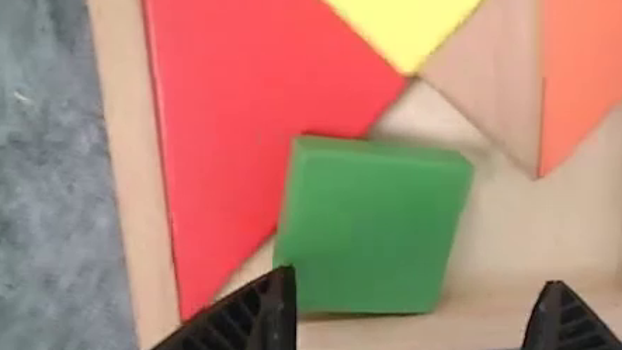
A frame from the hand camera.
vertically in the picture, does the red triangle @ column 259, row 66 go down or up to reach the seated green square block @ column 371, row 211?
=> down
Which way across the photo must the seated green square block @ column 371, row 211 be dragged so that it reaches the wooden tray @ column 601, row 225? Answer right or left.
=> right
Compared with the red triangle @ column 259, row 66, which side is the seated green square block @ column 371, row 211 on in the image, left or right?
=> right
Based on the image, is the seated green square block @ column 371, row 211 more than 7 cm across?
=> nope
